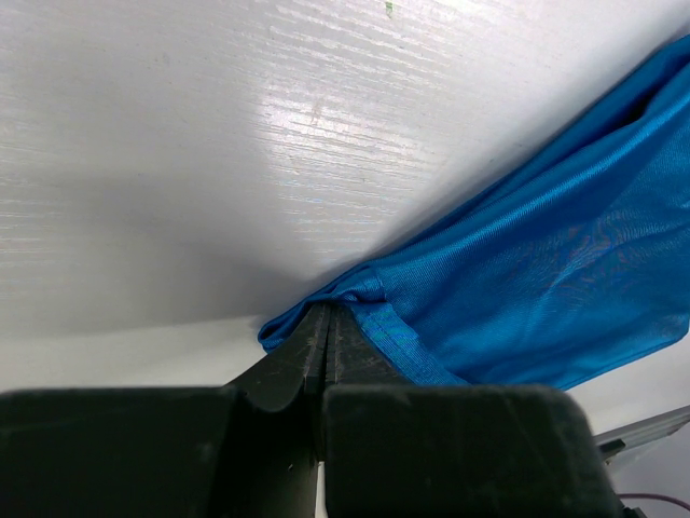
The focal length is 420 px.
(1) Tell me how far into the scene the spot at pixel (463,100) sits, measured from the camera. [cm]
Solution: around 11.9 centimeters
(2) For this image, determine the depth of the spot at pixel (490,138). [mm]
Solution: around 132 millimeters
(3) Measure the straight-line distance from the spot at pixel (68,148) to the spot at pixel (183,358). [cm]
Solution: around 8.0 centimeters
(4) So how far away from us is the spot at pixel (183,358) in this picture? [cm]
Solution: around 14.4 centimeters
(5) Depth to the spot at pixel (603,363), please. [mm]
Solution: around 275 millimeters
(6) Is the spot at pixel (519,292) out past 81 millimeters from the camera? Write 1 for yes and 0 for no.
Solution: 1
